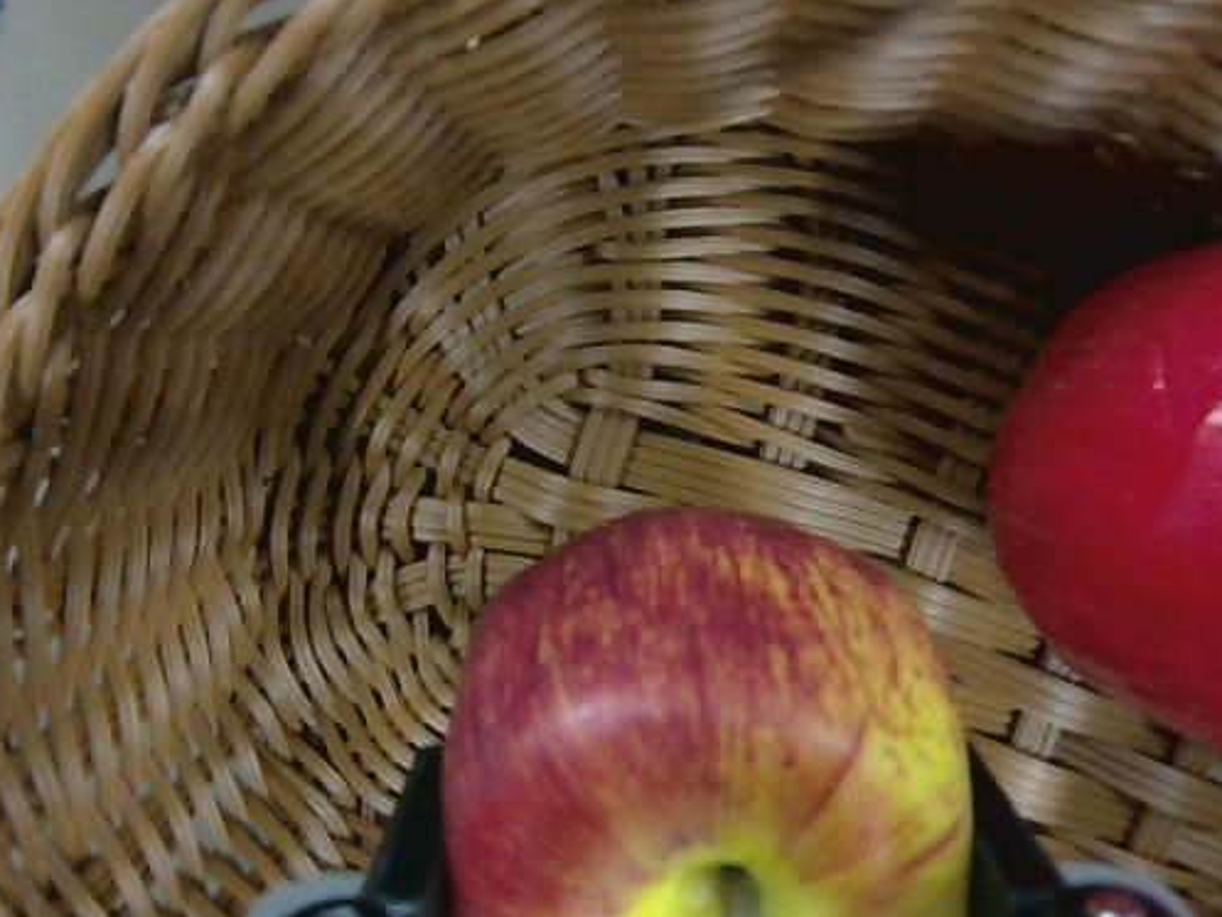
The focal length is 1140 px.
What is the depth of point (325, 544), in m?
0.202
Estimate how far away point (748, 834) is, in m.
0.128
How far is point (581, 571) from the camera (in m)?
0.144
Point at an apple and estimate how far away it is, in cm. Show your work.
Position in the image: (709, 755)
Edge pixels: (446, 743), (965, 743)
Apparent span = 965 - 446 = 519 px
Physical span ≈ 6.2 cm
Depth = focal length × physical span / apparent span = 1140 × 6.2 / 519 = 13.6 cm
